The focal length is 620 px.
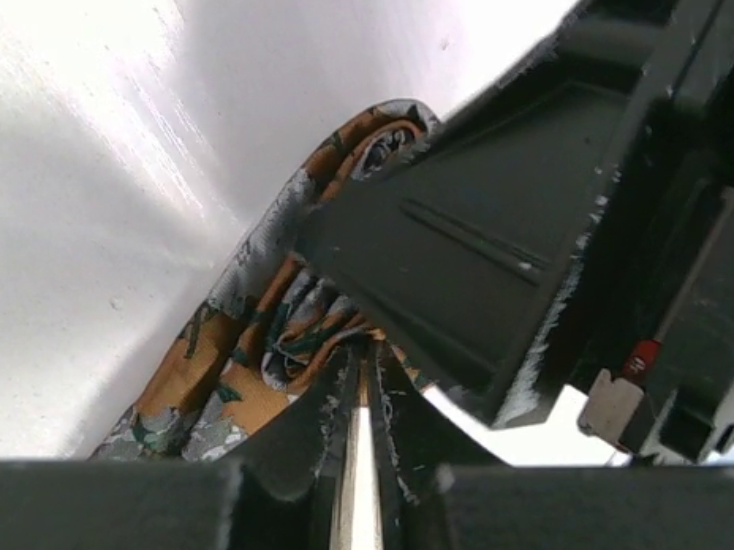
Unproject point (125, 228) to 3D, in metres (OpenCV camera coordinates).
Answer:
(-0.052, -0.010, 0.134)

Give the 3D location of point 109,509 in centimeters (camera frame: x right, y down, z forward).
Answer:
(-1.4, 1.3, 3.3)

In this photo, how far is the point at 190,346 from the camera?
148 mm

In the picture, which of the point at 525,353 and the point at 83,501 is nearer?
the point at 83,501

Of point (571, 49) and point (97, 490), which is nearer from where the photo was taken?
point (97, 490)

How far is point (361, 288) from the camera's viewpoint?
0.128m

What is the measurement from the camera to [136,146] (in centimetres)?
13.1

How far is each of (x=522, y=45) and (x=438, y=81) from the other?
0.132 ft

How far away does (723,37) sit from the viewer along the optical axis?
0.079 metres

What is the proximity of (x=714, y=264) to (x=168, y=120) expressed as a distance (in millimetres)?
108

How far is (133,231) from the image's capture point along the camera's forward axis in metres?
0.135

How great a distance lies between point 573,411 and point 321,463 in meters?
0.236

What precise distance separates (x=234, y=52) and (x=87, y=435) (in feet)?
0.306

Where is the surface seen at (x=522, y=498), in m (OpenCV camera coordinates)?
(0.008, 0.012, 0.033)

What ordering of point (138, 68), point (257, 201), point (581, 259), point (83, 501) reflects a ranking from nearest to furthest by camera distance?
point (83, 501) < point (581, 259) < point (138, 68) < point (257, 201)

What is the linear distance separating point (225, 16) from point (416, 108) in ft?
0.202

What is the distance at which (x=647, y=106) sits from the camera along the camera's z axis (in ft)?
0.274

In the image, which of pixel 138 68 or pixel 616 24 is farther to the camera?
pixel 138 68

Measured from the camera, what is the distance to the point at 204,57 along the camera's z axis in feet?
0.446

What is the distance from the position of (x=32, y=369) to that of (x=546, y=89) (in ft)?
0.382

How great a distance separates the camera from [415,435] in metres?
0.089

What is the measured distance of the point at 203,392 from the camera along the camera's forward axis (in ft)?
0.498

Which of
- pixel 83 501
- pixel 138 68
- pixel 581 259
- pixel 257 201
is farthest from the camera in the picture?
pixel 257 201
